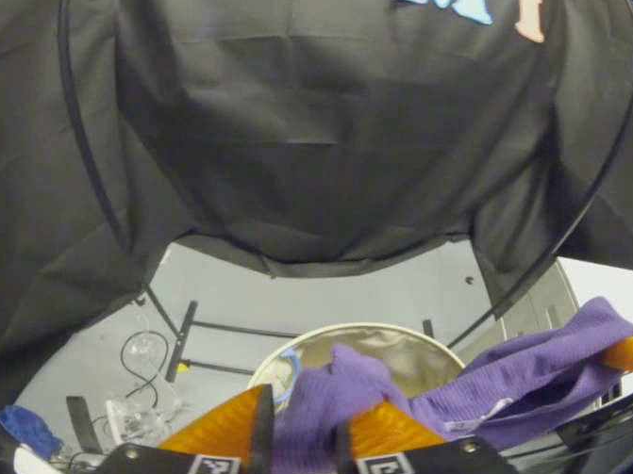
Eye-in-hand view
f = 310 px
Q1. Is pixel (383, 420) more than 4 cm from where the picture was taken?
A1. Yes.

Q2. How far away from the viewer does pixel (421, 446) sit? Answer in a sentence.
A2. From where the picture was taken, pixel (421, 446) is about 7.0 cm away.

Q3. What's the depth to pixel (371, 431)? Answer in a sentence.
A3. Relative to the camera, pixel (371, 431) sits at a depth of 8.4 cm.

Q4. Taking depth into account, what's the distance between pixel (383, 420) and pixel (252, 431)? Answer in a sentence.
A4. The distance separating pixel (383, 420) and pixel (252, 431) is roughly 4.8 cm.

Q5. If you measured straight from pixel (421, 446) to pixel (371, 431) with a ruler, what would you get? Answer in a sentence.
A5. The segment joining pixel (421, 446) and pixel (371, 431) has a length of 2.1 cm.

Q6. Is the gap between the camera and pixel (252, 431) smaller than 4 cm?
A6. No.

